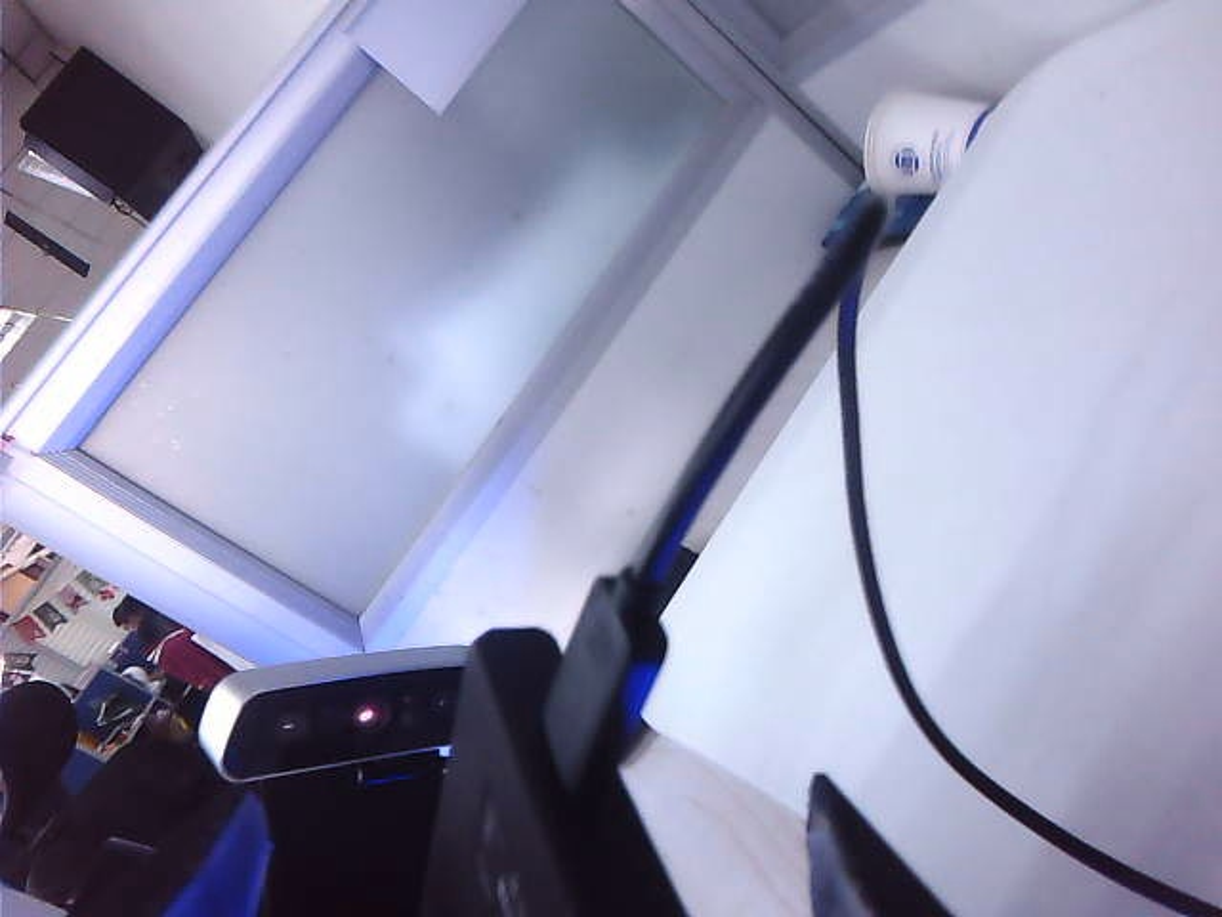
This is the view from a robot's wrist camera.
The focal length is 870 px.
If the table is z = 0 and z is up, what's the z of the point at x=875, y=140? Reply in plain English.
The point at x=875, y=140 is 2.5 cm above the table.
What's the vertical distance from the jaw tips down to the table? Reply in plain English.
The fingertips are 17.9 cm off the table.
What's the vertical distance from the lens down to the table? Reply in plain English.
The lens's height over the table is 22.1 cm.
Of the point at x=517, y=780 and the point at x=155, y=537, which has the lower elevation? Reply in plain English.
The one that's lower is the point at x=517, y=780.
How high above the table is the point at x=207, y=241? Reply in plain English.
Measured up from the table, the point at x=207, y=241 is at 35.2 cm.
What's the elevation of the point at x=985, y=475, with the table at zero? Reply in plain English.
Measured up from the table, the point at x=985, y=475 is at 0.0 cm.
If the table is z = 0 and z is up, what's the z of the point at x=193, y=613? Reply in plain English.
Measured up from the table, the point at x=193, y=613 is at 21.1 cm.
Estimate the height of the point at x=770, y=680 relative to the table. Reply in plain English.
Measured up from the table, the point at x=770, y=680 is at 0.0 cm.
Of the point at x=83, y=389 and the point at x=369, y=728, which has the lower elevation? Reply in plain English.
Of the point at x=83, y=389 and the point at x=369, y=728, the point at x=369, y=728 is lower.
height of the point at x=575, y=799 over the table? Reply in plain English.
The point at x=575, y=799 is 17.0 cm above the table.
